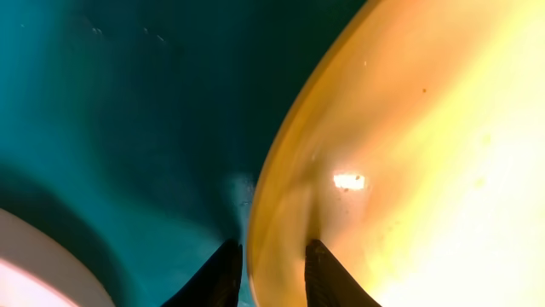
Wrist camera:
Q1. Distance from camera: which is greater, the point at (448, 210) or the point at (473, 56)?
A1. the point at (448, 210)

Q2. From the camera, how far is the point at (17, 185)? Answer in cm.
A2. 8.4 centimeters

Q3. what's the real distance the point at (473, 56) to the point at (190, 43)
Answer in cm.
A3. 7.1 centimeters

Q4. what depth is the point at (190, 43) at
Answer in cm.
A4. 6.7 centimeters

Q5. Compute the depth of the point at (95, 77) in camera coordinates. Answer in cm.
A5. 7.0 centimeters

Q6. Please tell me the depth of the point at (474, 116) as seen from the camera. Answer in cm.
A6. 7.7 centimeters

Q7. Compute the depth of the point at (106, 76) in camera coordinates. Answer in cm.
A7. 7.0 centimeters

